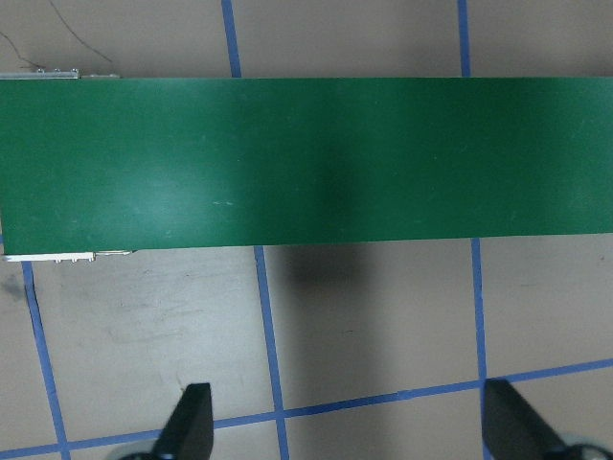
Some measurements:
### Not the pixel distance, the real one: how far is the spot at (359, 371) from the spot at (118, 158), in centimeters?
The distance is about 34.0 cm.

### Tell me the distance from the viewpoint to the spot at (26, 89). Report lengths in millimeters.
Close to 375 mm.

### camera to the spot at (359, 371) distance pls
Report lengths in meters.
Approximately 0.509 m.

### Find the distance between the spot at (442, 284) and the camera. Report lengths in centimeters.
Depth: 50.4 cm.

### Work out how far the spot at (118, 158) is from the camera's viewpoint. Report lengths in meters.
It's roughly 0.390 m from the lens.

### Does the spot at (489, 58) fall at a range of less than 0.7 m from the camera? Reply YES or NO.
YES.

